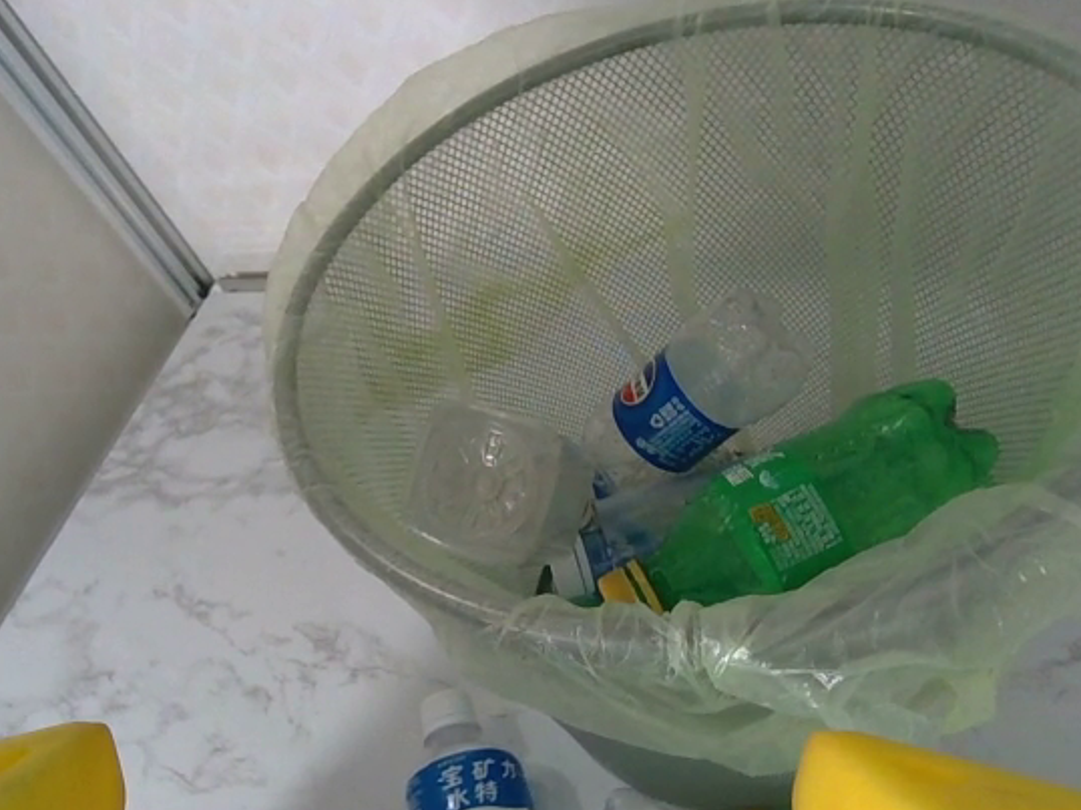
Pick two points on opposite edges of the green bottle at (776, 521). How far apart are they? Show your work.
Actual size ≈ 13.5 cm
Opposite edges: (652, 588), (957, 426)
Size in pixels = √((957 − 652)² + (588 − 426)²) = 345 px
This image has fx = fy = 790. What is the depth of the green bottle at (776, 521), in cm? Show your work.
Distance from the camera = focal length × actual size / size in pixels = 790 × 13.5 / 345 = 30.9 cm
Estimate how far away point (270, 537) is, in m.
0.610
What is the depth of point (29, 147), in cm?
71.9
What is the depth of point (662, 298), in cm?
40.5
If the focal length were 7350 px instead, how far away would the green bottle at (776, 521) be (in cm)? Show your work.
Distance from the camera = focal length × actual size / size in pixels = 7350 × 13.5 / 345 = 287.6 cm
